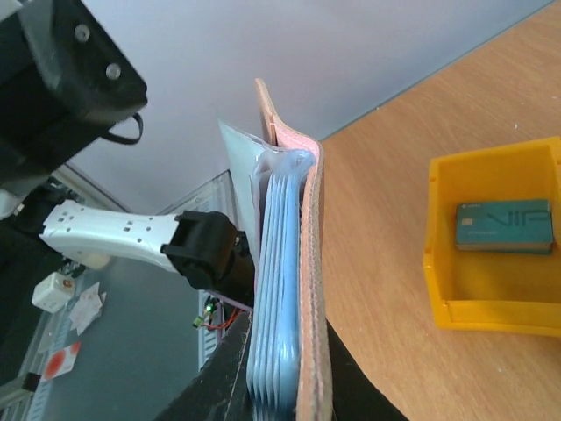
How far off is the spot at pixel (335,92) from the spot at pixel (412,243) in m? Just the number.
0.373
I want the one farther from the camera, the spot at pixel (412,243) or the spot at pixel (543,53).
spot at pixel (543,53)
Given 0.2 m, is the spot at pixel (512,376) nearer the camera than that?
No
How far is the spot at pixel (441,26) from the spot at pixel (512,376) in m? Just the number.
0.593
